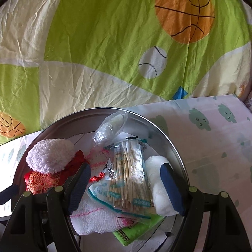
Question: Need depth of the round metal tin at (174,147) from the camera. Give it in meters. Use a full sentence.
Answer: The depth of the round metal tin at (174,147) is 0.119 m.

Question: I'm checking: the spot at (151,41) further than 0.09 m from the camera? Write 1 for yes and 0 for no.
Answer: 1

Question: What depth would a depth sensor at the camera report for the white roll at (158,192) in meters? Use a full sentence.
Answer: The z-distance from the camera to the white roll at (158,192) is 0.100 m.

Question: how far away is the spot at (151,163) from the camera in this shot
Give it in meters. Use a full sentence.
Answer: The spot at (151,163) appears at a camera distance of 0.140 m.

